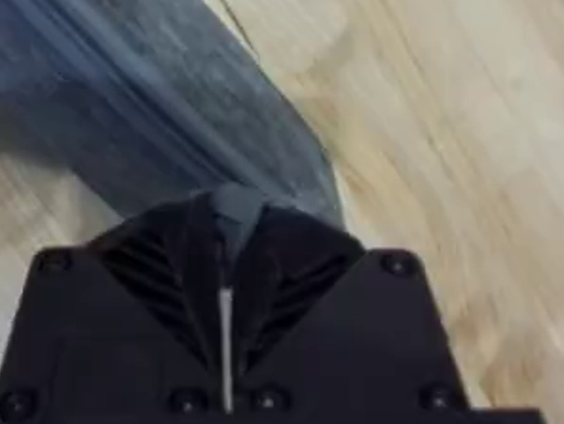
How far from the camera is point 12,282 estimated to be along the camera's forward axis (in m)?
0.288

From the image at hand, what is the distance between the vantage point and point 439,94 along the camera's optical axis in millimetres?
339

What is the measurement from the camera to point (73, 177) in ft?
0.945

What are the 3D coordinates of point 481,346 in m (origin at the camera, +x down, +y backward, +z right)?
(0.067, -0.368, 0.100)

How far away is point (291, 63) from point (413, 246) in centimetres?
10.8

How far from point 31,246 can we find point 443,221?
195 millimetres

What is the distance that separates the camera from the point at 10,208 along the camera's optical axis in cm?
28.3

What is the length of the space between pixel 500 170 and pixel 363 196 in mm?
74

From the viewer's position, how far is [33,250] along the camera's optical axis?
289 millimetres

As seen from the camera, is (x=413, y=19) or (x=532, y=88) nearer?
(x=413, y=19)

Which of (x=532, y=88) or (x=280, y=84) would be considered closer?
(x=280, y=84)

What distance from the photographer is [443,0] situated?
0.332 m

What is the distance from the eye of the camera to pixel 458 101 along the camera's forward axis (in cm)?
34.3

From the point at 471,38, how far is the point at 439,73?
24 mm

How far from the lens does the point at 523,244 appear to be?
367 millimetres

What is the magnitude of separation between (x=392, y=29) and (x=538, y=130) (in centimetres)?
9.5

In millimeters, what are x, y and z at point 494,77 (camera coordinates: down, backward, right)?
(-67, -348, 104)

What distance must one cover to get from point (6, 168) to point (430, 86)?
19.8cm

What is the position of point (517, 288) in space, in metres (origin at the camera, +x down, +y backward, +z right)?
(0.038, -0.369, 0.119)

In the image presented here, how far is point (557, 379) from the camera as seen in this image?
38.5 cm
